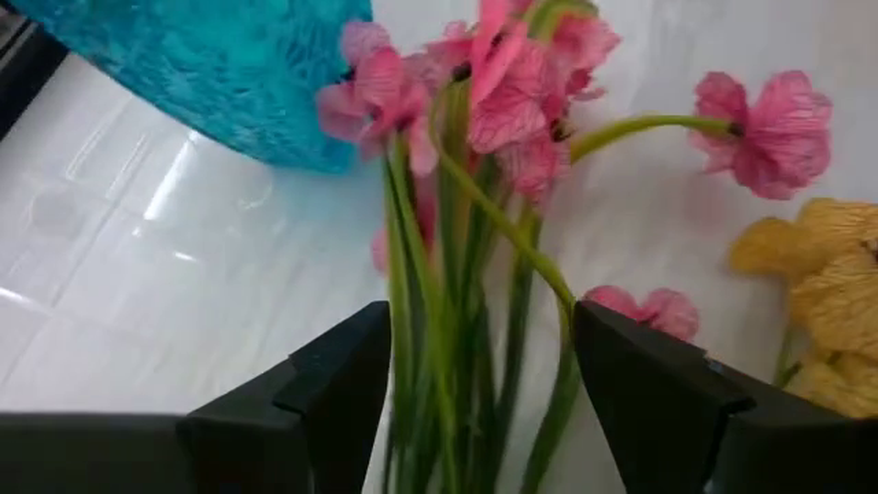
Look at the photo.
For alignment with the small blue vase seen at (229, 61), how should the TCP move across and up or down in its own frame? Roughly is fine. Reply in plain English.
The sideways and vertical offset from the gripper's axis to the small blue vase seen at (229, 61) is 7 cm to the left and 6 cm up.
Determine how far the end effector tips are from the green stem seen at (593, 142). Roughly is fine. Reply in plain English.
Measured at the fingertips, my distance to the green stem seen at (593, 142) is 9 cm.
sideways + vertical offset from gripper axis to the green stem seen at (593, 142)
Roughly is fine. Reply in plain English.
The sideways and vertical offset from the gripper's axis to the green stem seen at (593, 142) is 4 cm to the right and 4 cm up.
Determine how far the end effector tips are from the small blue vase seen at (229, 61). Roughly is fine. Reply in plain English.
Measured at the fingertips, my distance to the small blue vase seen at (229, 61) is 9 cm.
